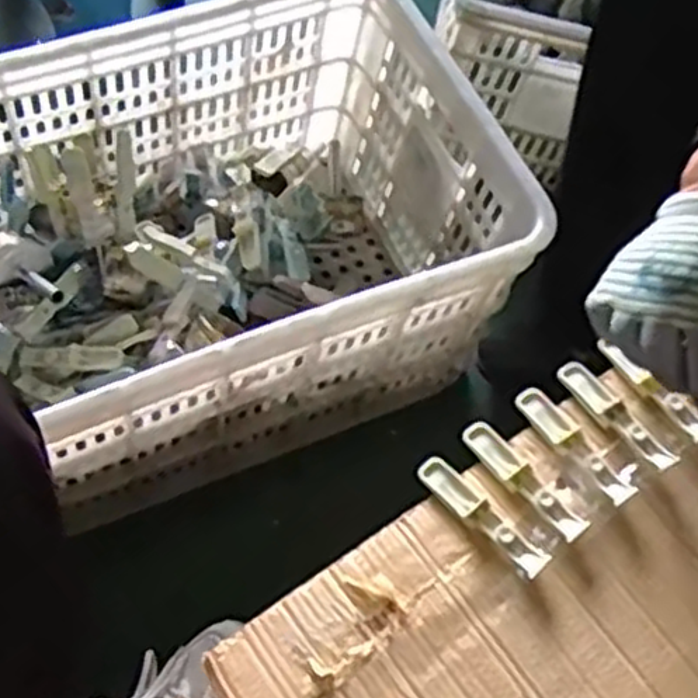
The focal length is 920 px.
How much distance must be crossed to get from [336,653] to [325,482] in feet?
1.204

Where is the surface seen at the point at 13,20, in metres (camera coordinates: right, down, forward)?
(-0.415, -0.406, 1.087)

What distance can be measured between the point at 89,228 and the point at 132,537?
0.310 m

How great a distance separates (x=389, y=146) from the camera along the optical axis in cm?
97.4

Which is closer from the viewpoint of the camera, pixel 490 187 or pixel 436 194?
pixel 490 187

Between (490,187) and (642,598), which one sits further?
(490,187)

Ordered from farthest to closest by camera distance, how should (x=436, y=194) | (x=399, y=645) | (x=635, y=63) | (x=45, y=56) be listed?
(x=436, y=194) > (x=635, y=63) > (x=45, y=56) > (x=399, y=645)

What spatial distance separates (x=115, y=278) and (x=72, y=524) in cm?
24.4

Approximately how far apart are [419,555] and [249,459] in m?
0.330

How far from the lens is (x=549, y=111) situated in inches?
40.46

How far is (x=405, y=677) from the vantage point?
59.0cm

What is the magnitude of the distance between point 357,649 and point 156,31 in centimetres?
54.6

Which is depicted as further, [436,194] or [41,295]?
[436,194]

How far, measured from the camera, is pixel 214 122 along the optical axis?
0.942 metres

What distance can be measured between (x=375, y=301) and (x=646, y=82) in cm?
35.0

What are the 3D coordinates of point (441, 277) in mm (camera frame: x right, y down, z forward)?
(70, -57, 729)

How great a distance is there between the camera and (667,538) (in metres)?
0.656

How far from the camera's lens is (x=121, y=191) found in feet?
2.752

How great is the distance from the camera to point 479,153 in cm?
84.1

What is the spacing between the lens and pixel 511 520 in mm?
640

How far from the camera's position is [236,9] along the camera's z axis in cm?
82.9

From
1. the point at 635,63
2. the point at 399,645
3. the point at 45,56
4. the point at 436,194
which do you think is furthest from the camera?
the point at 436,194

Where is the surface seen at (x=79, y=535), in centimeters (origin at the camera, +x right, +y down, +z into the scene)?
(-26.5, 18.2, 88.5)
